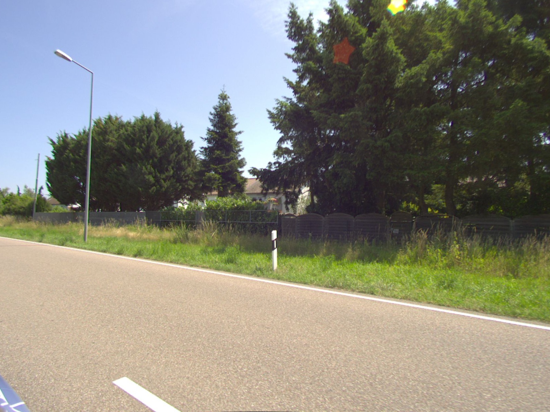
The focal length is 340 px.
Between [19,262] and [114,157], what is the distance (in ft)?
71.0

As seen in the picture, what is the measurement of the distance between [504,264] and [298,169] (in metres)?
11.6

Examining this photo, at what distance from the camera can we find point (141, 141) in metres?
29.1

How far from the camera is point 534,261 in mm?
8596

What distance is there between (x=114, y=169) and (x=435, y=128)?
25.7m

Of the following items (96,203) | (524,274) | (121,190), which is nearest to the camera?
(524,274)

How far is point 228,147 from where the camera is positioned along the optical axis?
3062 cm

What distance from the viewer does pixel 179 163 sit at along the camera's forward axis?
31.2 metres

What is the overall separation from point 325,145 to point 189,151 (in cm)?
1649

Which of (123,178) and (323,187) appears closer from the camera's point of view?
(323,187)

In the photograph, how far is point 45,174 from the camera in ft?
127

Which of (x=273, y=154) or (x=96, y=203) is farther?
(x=96, y=203)

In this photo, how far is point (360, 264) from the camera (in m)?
10.4

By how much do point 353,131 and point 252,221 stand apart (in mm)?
11011

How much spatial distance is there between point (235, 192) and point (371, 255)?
69.1 feet

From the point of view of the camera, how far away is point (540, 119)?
1150 cm

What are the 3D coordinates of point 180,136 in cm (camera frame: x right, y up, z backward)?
(-867, 619, -3118)

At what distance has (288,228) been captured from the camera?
69.6 feet

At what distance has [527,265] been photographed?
26.7 ft

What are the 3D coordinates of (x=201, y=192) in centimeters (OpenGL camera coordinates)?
(-671, 123, -3113)

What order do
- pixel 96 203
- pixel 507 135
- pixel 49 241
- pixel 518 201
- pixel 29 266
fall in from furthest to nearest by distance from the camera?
pixel 96 203
pixel 49 241
pixel 518 201
pixel 507 135
pixel 29 266

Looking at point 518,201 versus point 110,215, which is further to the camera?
point 110,215

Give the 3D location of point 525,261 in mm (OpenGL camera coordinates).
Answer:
(5877, -1266, -8317)
